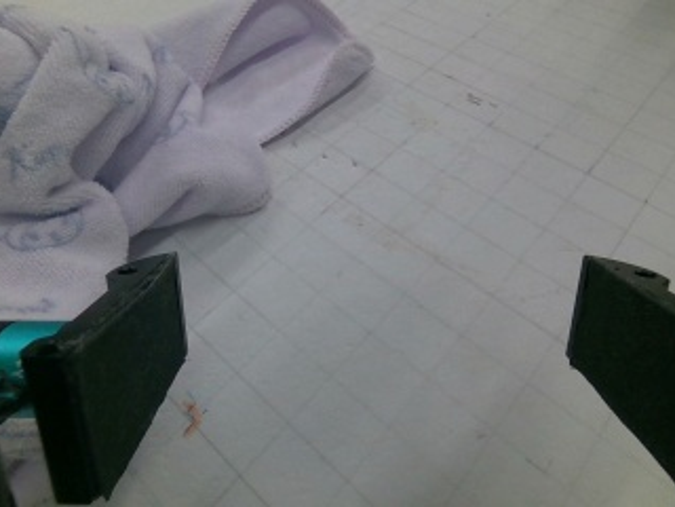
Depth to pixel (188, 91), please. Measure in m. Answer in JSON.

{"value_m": 0.190}

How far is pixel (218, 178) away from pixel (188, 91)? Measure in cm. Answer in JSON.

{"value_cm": 4.8}

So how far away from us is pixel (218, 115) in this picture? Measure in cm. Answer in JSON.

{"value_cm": 22.0}

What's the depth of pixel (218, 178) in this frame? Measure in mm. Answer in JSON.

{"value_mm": 170}

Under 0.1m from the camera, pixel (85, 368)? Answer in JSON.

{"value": true}

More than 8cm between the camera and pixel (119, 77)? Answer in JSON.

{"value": true}

